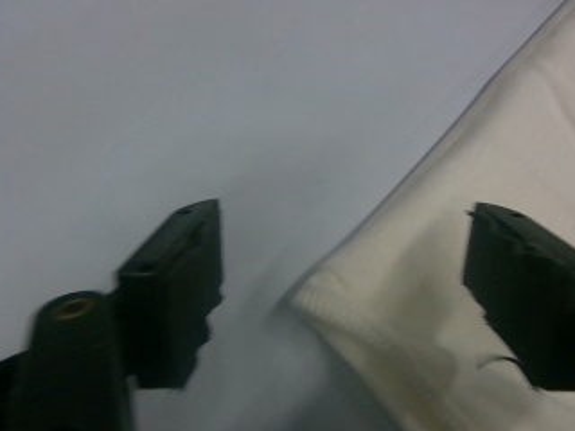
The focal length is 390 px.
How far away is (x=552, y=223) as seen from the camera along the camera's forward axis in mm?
126

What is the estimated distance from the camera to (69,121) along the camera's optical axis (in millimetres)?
147

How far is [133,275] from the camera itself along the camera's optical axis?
2.64 inches

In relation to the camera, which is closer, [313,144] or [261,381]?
[261,381]

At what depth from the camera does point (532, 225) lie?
80mm

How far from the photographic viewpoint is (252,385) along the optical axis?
10.6cm

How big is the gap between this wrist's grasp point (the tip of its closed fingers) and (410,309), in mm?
29

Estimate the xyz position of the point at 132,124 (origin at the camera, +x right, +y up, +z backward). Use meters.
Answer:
(-0.057, 0.033, -0.146)

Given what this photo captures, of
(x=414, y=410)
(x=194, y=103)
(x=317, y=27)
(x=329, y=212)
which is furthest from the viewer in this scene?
(x=317, y=27)

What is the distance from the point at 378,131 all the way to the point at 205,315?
95mm

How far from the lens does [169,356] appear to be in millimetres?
71

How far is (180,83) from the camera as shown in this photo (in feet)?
0.509

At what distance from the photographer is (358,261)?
0.395ft

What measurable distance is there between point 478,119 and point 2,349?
0.173 meters

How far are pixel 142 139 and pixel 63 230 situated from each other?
4.1 cm

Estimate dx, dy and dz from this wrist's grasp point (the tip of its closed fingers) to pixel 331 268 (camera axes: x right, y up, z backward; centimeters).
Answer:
(-0.2, -0.9, -0.6)

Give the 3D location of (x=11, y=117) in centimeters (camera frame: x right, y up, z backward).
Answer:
(-10.1, 3.6, -14.8)

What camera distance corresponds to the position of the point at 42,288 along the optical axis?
0.390ft

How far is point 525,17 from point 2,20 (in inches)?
9.18

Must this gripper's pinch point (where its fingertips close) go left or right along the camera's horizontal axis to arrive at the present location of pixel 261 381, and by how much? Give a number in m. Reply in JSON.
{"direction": "left", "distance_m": 0.023}

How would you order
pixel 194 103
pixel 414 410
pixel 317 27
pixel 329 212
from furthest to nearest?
pixel 317 27 > pixel 194 103 > pixel 329 212 > pixel 414 410

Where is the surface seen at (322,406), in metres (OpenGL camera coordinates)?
(0.009, -0.051, -0.103)

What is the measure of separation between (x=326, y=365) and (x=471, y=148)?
94 millimetres

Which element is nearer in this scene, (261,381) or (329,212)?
(261,381)

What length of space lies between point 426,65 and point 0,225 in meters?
0.167

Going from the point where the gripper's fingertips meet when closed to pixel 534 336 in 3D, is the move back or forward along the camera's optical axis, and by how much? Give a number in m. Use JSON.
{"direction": "back", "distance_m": 0.043}

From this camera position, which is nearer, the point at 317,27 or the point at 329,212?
the point at 329,212
